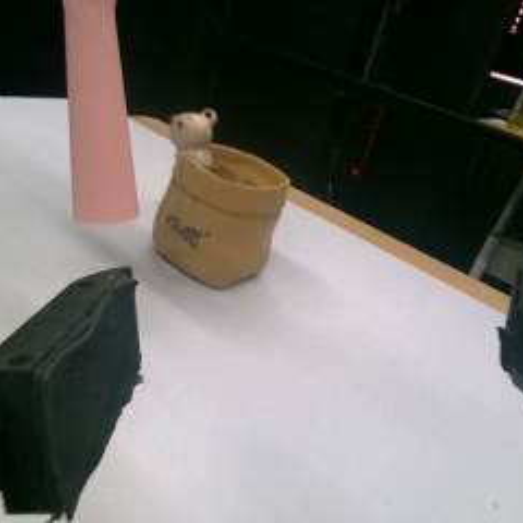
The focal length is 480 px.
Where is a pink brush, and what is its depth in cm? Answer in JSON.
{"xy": [105, 199], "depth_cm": 22.9}
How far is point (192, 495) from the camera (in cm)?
18.5
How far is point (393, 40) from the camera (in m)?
1.752
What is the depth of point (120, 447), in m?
0.196
